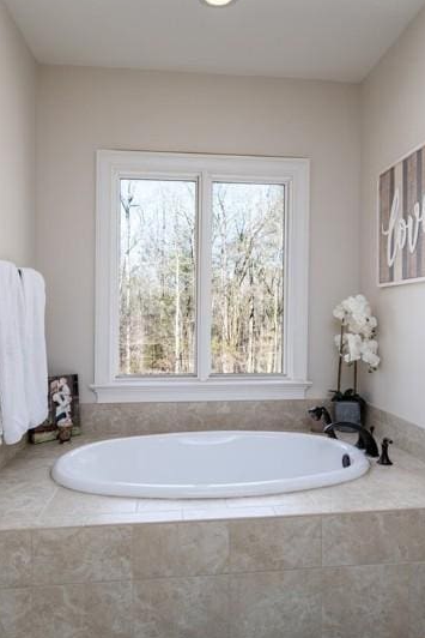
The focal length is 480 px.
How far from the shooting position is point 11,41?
86.7 inches

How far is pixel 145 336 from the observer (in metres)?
2.79

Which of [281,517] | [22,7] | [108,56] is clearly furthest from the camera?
[108,56]

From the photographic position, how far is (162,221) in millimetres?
2789

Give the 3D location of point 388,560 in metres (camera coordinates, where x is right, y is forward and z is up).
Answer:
(0.62, 1.68, -0.84)

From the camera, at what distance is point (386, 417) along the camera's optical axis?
2.49m

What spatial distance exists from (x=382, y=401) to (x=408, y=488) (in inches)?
29.2

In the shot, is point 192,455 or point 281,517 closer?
point 281,517

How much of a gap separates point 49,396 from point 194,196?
1.39 meters

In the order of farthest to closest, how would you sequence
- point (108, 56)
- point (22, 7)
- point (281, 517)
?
point (108, 56), point (22, 7), point (281, 517)

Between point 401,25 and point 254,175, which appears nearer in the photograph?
point 401,25

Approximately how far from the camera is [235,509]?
1670 mm

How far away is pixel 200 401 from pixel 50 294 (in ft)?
3.40

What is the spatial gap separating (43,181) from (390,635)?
2.61 meters

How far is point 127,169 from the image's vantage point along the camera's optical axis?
8.82 ft

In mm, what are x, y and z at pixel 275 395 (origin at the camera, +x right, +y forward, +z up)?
(369, 2789, -443)

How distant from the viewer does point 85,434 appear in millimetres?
2645

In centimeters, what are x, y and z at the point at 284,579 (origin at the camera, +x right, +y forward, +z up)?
(24, 162, -88)

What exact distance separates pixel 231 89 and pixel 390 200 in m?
1.10

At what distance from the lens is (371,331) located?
8.58 feet

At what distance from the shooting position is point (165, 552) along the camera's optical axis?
5.17 feet

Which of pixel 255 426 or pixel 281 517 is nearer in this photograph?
pixel 281 517

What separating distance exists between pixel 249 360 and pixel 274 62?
166cm
